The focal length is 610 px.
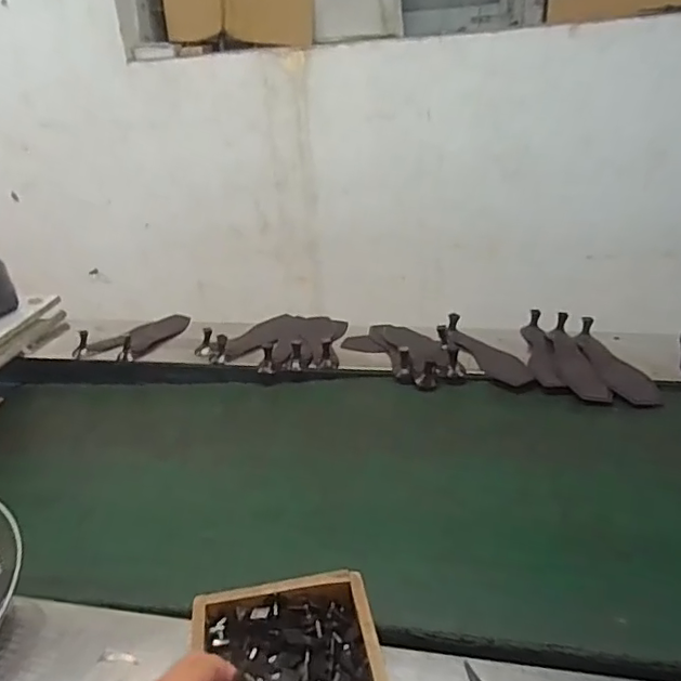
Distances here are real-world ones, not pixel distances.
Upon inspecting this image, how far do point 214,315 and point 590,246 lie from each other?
1.25 metres

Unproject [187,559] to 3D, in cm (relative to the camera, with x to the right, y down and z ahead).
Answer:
(-21.2, 30.1, 82.4)

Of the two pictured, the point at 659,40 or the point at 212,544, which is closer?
the point at 212,544

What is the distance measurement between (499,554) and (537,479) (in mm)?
119

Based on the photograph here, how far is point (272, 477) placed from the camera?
924 millimetres

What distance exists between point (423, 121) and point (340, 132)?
10.09 inches

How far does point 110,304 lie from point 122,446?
127.2cm

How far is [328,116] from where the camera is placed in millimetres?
1880

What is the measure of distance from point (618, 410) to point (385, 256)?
1.13 m

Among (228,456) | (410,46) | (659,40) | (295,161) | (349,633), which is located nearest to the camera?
(349,633)

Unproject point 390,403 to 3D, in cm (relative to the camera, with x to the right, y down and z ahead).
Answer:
(8.6, 11.4, 110.3)

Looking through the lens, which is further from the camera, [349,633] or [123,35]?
[123,35]

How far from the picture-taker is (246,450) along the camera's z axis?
0.99 metres

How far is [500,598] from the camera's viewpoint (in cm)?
76.2

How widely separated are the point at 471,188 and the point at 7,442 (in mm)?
1460

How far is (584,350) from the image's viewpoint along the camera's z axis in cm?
115.6

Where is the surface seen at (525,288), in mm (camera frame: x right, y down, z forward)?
(580, -164, 1965)

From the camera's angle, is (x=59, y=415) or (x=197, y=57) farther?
(x=197, y=57)

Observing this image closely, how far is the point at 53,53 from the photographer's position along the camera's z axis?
1.96 meters

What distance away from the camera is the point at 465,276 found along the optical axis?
2.01 m

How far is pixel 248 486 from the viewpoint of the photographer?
91.9 cm

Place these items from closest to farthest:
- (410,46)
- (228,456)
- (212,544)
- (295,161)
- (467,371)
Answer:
1. (212,544)
2. (228,456)
3. (467,371)
4. (410,46)
5. (295,161)

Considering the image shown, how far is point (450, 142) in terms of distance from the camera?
1871 mm
